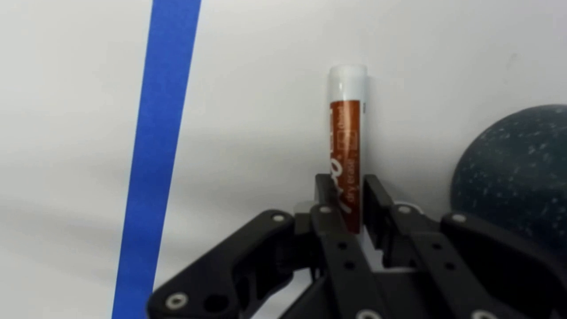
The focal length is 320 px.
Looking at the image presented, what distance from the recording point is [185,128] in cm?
17.9

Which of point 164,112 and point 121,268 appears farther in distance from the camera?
point 121,268

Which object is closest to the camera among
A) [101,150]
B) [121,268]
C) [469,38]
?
[469,38]

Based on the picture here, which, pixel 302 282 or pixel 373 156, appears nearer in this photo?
pixel 373 156

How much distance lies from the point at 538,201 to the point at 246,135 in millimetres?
136

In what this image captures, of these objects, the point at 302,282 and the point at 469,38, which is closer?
the point at 469,38

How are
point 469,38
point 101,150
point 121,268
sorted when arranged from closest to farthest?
point 469,38
point 101,150
point 121,268

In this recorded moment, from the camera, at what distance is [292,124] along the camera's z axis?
0.178 meters

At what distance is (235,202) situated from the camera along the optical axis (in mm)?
192

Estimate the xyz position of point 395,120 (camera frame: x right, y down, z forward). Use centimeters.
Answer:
(6.0, -2.2, 17.6)

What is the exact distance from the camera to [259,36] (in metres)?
0.165

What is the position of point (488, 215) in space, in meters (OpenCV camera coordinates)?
(0.095, 0.026, 0.152)

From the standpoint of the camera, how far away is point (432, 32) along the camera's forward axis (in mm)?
163

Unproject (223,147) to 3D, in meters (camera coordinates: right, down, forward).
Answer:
(-0.035, -0.007, 0.182)

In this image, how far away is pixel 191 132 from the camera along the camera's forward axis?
0.180 m

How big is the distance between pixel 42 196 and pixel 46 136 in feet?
0.122

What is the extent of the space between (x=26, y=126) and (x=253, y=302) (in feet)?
0.548

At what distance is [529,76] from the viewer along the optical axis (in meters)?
0.168

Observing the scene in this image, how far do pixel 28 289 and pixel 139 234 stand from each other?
0.291 ft

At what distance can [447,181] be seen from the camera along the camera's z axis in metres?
0.186

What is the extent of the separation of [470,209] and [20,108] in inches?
9.63

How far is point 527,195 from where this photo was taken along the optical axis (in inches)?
5.28

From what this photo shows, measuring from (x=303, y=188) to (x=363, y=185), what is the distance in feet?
0.124
